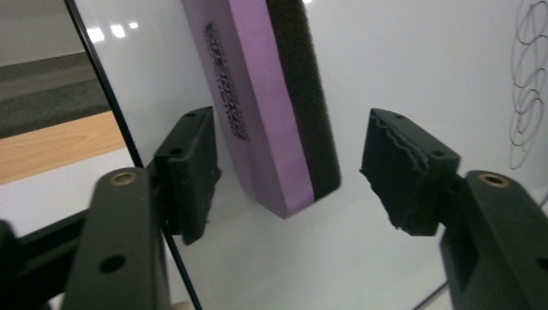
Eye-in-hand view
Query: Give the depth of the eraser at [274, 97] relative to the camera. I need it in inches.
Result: ~4.1in.
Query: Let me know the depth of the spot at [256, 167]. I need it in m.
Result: ~0.123m.
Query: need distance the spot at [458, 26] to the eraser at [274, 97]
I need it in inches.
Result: ~7.6in.
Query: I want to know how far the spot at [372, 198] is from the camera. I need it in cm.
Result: ~19.5cm.
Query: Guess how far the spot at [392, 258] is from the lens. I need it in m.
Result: ~0.211m.
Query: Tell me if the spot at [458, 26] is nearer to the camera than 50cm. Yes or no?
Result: Yes.
